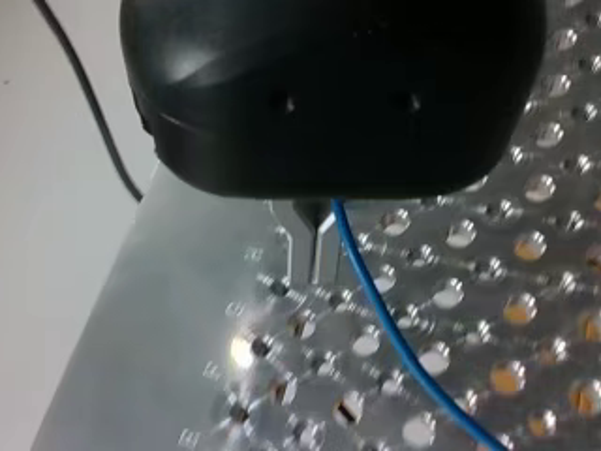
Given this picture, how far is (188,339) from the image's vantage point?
7.27 inches

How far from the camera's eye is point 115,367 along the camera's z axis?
18.6cm

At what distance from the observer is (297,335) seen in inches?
7.07

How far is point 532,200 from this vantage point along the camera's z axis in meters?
0.185

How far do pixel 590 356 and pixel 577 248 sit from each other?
0.032 meters

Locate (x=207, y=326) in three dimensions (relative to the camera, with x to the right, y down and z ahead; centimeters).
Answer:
(-3.1, 3.3, 18.5)

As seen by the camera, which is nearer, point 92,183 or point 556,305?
point 556,305

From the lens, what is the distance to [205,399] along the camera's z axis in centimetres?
17.5

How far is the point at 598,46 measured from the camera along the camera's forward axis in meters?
0.206

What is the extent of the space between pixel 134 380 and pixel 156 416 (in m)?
0.015

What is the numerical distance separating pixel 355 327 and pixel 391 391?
0.071 feet

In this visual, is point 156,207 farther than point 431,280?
Yes

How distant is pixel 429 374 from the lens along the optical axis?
160mm

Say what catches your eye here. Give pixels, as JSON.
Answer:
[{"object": "cable", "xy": [397, 337]}]

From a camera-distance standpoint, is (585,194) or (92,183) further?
(92,183)

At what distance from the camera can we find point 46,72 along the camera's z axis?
26.7 centimetres

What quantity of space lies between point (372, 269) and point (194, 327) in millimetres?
62

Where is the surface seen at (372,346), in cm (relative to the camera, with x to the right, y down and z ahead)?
(2.2, 3.7, 17.5)
